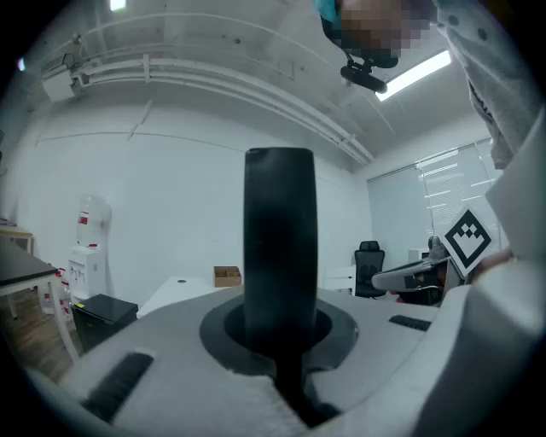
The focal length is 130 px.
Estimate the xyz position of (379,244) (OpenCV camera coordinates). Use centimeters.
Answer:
(197.8, 49.2, 198.2)

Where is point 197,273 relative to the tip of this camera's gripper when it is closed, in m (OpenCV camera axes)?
(-0.735, 0.477, 0.961)

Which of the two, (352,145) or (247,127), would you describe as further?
(352,145)

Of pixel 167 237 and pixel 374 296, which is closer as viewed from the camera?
pixel 167 237

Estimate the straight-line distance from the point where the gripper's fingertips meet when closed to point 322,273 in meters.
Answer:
1.901

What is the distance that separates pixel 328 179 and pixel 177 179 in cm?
228.7

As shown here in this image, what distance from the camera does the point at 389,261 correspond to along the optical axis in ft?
5.766

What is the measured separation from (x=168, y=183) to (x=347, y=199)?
2854 mm

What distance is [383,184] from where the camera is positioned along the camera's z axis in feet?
6.674

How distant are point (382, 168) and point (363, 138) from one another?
3.351 feet

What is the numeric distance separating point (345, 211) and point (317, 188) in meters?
0.785

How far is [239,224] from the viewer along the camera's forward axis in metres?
1.341

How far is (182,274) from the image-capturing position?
39.60 inches

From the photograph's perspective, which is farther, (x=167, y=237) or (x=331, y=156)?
(x=331, y=156)

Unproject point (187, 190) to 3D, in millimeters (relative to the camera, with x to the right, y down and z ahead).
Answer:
(-880, -282, 1155)

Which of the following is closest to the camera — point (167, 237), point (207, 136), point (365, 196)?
point (167, 237)

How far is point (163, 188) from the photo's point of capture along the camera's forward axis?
1045 millimetres

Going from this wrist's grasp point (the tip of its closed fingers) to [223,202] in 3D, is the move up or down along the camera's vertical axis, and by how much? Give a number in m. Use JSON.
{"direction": "up", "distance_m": 0.219}

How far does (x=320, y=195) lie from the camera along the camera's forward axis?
1981 millimetres

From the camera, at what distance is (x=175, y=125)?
1.158 meters

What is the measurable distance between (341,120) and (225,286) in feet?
11.435

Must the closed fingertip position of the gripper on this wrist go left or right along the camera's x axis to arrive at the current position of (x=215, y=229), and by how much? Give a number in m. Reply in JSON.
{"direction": "left", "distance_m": 0.592}

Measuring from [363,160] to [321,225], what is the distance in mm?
1852

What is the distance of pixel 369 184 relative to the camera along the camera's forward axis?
2.293m

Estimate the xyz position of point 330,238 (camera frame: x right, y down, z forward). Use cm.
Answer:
(90.0, 32.0, 191.4)

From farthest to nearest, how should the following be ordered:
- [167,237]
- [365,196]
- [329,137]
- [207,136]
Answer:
1. [365,196]
2. [329,137]
3. [207,136]
4. [167,237]

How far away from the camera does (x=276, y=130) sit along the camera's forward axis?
1855 millimetres
